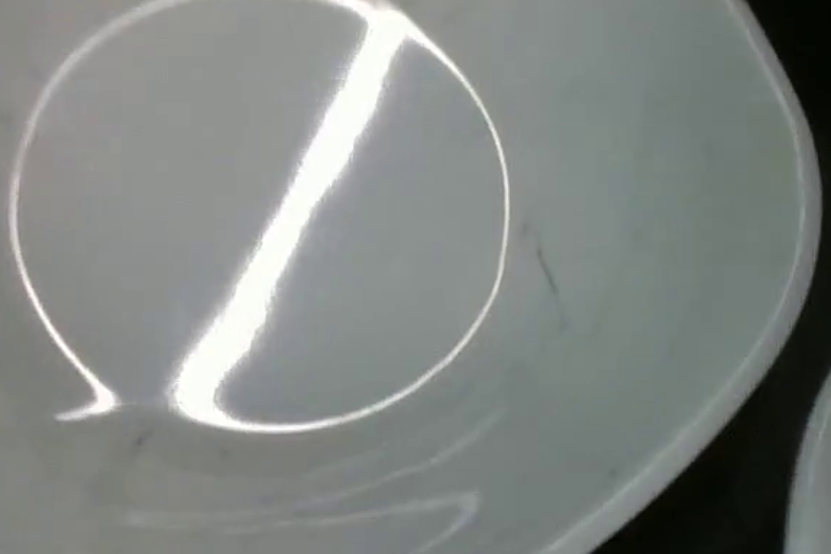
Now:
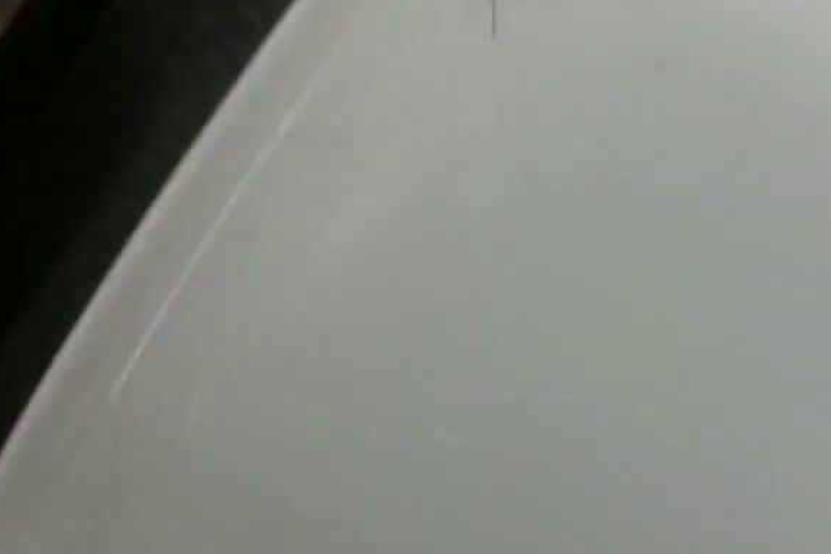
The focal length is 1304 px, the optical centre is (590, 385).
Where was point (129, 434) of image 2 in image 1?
out of view
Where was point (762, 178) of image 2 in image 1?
out of view
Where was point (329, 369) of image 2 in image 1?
out of view
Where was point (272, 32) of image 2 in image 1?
out of view
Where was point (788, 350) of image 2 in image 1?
out of view
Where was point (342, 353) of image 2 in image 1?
out of view
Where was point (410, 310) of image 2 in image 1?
out of view
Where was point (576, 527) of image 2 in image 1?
out of view
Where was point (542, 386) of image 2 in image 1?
out of view
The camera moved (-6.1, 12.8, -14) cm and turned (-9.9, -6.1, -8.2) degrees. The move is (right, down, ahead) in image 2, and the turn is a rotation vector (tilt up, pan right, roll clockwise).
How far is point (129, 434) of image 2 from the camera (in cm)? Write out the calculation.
In image 1: out of view, so can't triangulate
Depth by eye ≈ 28.8 cm
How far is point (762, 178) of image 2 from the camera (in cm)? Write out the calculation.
In image 1: out of view, so can't triangulate
Depth by eye ≈ 30.5 cm
